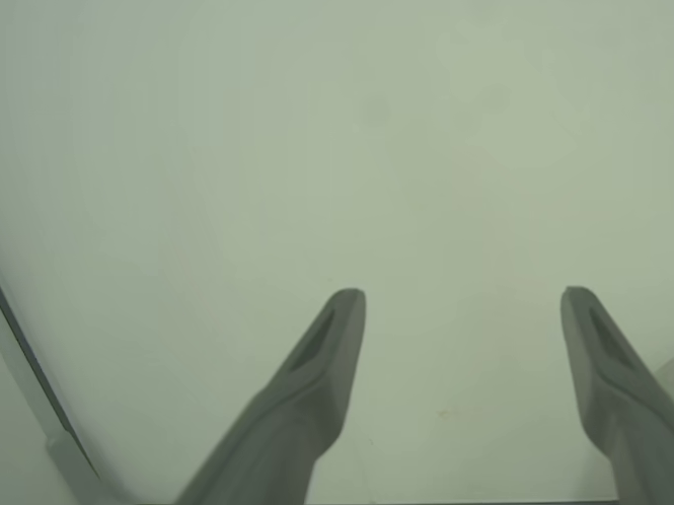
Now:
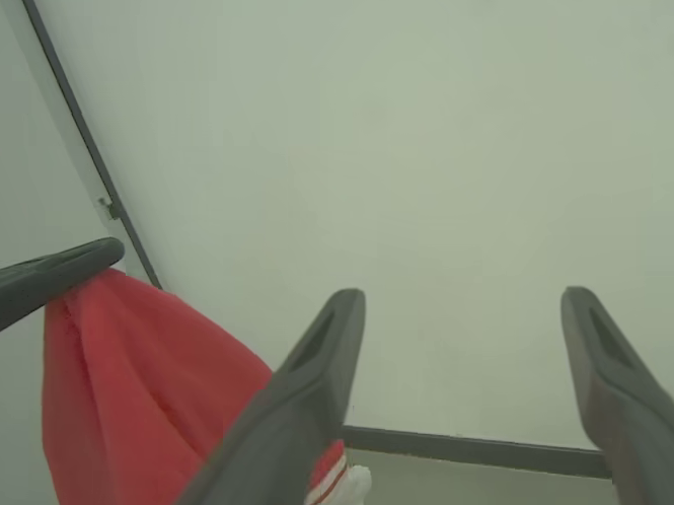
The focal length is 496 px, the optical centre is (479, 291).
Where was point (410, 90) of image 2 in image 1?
[304, 168]
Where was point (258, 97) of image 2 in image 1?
[149, 175]
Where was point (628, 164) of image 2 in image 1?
[511, 231]
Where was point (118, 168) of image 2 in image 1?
out of view
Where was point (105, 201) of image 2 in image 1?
out of view
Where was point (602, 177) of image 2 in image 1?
[489, 244]
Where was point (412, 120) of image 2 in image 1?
[307, 195]
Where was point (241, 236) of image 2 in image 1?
[133, 313]
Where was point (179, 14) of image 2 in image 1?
[64, 95]
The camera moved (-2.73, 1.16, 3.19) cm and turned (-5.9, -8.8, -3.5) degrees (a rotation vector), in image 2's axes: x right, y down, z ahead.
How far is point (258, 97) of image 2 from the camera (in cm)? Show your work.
In image 1: (149, 175)
Lens distortion: small
Corrected for the turn = (149, 175) rotated by (5.9, 8.8, 3.5) degrees = (250, 115)
Parallax in y = 115 - 97 = 18 px
Pixels from centre = 115 - 291 = -176 px
Depth = (focal length * move down - pixels from centre * move ahead) / parallax = (496 * 1.16 - (-176) * 3.19) / 18 = (575.36 - (-561.44)) / 18 = 1136.8 / 18 = 63.2 cm
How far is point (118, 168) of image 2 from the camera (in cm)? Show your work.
In image 1: out of view, so can't triangulate
Depth: about 77.8 cm
